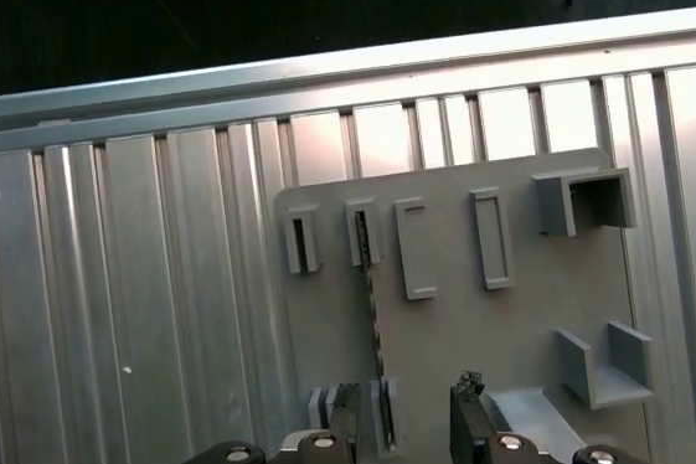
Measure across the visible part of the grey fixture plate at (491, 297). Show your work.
Real size ~ 20.8 cm
Opposite edges: (293, 345), (629, 302)
Apparent size = sqrt((629 - 293)**2 + (345 - 302)**2) = 339 px
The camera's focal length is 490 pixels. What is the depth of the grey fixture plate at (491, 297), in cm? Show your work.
Distance from the camera = focal length * real size / apparent size = 490 * 20.8 / 339 = 30.1 cm
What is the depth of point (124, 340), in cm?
30.6
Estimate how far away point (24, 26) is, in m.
1.101
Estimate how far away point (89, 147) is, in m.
0.307
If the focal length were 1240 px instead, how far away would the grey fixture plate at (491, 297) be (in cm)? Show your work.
Distance from the camera = focal length * real size / apparent size = 1240 * 20.8 / 339 = 76.1 cm
